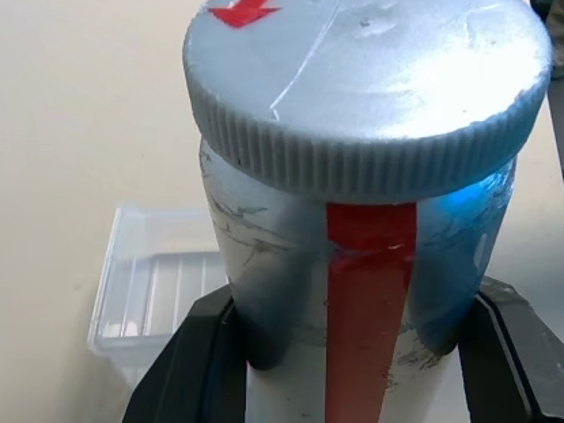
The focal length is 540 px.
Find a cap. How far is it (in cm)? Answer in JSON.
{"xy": [355, 76], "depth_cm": 6.7}
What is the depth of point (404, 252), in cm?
7.6
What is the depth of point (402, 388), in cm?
10.7
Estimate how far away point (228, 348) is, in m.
0.101
